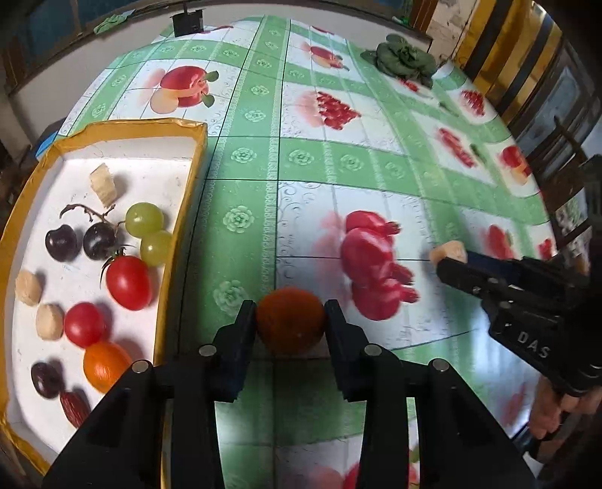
How far is the tray at (x=181, y=226) to pixel (x=300, y=392)? Tell me briefly.
Answer:
Around 12.0 cm, point to point.
Which has the larger depth value, the orange fruit at (x=291, y=320) or the tan chunk at (x=450, y=251)? Answer in a sentence.
Answer:
The tan chunk is the farther one.
Pixel (x=280, y=103) — depth? Answer in a sentence.
Answer:
That's 24.0 cm.
